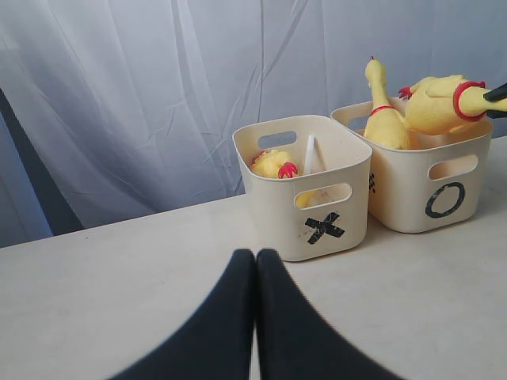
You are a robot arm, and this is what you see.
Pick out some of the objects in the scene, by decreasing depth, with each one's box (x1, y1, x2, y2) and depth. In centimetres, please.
- white stick: [303, 135, 314, 175], 73.6 cm
- beige plastic bin: [331, 102, 493, 233], 53.9 cm
- beige plastic bin: [233, 115, 372, 261], 52.8 cm

